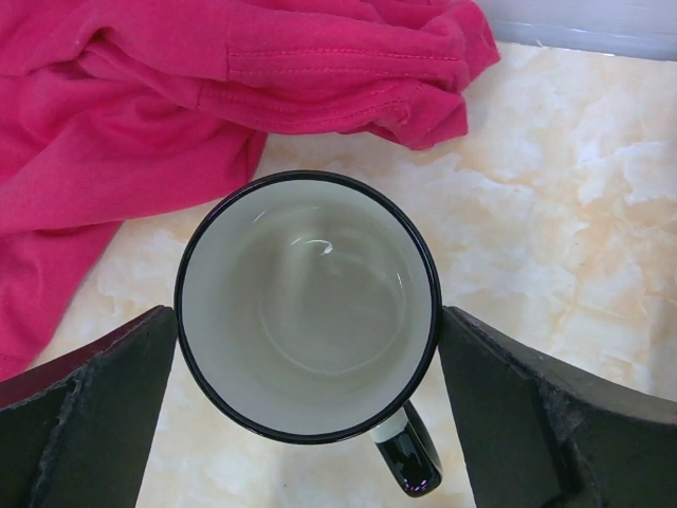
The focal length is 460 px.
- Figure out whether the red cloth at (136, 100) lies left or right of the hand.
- Should be left.
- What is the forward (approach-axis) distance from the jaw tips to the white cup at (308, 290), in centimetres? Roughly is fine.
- 2 cm.
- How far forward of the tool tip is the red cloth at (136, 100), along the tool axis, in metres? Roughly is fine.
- Around 0.13 m to go.
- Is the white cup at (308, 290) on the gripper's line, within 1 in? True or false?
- True
